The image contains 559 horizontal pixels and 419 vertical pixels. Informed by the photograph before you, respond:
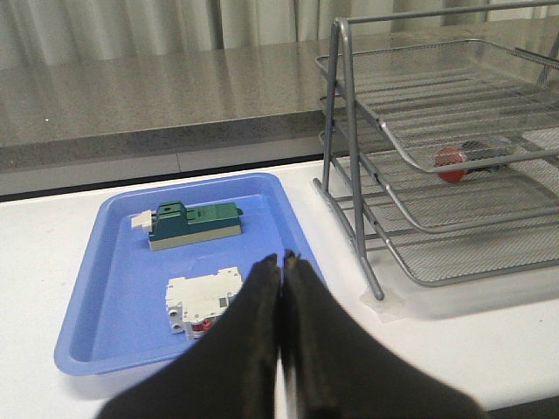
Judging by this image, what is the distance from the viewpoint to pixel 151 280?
0.510 meters

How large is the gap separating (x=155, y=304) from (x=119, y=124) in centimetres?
37.1

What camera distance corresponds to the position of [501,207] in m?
0.571

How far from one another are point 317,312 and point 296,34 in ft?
4.197

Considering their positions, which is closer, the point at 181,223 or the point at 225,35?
the point at 181,223

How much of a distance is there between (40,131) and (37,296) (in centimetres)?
32.9

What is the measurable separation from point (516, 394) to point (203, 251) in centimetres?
36.4

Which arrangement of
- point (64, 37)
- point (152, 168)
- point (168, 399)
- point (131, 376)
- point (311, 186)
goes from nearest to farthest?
point (168, 399) → point (131, 376) → point (311, 186) → point (152, 168) → point (64, 37)

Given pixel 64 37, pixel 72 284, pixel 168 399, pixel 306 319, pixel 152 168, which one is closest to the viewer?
pixel 168 399

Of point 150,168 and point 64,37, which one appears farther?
point 64,37

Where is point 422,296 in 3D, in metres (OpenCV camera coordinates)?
(0.152, 0.114, 0.461)

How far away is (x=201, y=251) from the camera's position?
1.812 ft

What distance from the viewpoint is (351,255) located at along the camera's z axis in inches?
20.91

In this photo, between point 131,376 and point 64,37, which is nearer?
point 131,376

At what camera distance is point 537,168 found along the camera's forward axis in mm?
651

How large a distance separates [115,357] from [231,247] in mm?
208

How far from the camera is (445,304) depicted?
44.8 centimetres

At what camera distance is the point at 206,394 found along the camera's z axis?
0.061 meters

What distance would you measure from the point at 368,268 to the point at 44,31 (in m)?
1.108

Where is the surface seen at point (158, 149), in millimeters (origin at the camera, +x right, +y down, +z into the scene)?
(-204, -68, 719)

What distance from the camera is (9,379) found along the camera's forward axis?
406 millimetres

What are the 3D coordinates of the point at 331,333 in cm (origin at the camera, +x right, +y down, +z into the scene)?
(0.9, 2.6, 7.8)

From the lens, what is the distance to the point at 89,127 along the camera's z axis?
28.53 inches
